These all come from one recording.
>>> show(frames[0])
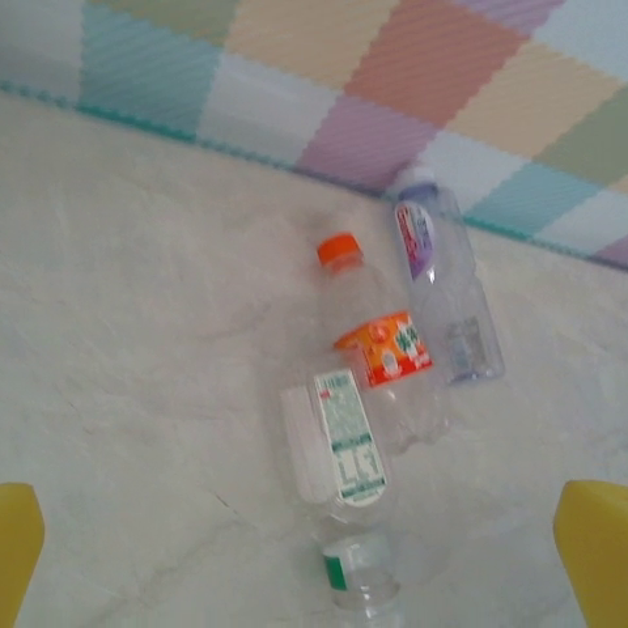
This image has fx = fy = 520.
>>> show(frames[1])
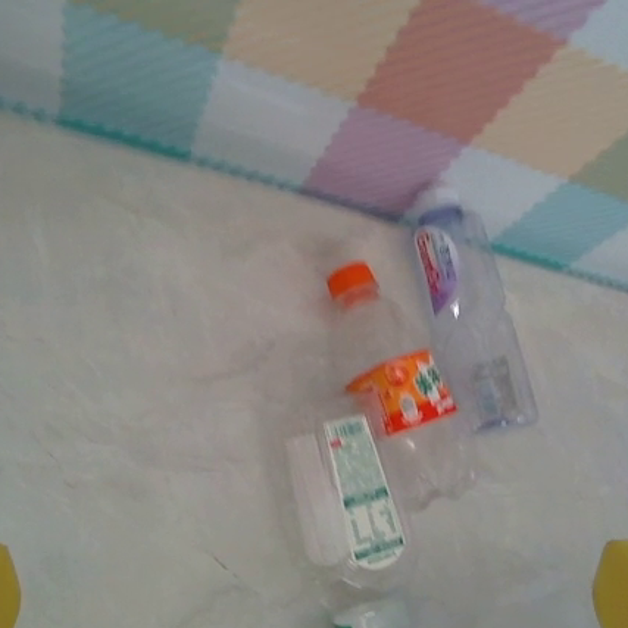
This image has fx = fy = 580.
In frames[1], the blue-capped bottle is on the right.
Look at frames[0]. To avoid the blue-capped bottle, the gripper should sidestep left.
